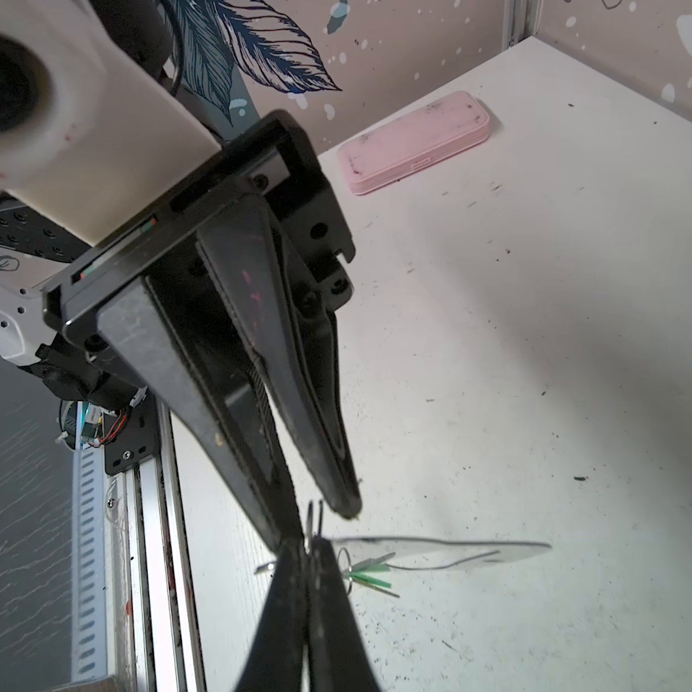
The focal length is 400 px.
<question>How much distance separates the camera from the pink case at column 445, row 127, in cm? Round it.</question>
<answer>Around 56cm</answer>
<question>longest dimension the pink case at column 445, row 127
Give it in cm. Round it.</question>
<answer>Around 21cm</answer>
